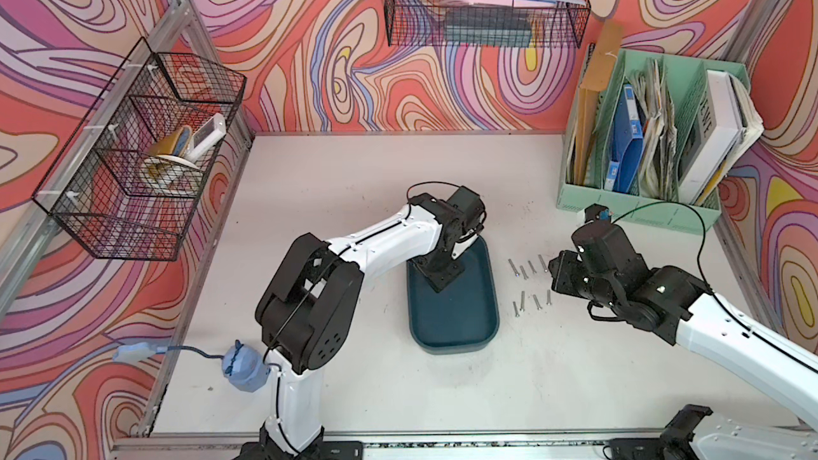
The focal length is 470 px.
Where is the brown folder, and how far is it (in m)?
(603, 53), 0.894 m
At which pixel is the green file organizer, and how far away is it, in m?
(624, 157), 0.956 m
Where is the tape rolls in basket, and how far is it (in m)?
(180, 147), 0.764 m
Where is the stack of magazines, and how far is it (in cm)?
(661, 180), 99.8 cm
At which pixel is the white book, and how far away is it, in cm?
(722, 124), 87.3 cm
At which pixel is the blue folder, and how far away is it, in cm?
(630, 136), 91.9 cm
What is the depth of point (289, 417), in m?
0.588
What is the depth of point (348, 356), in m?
0.862
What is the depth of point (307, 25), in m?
1.030
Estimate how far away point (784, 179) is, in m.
0.926
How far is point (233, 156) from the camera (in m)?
1.218
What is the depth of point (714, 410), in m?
0.661
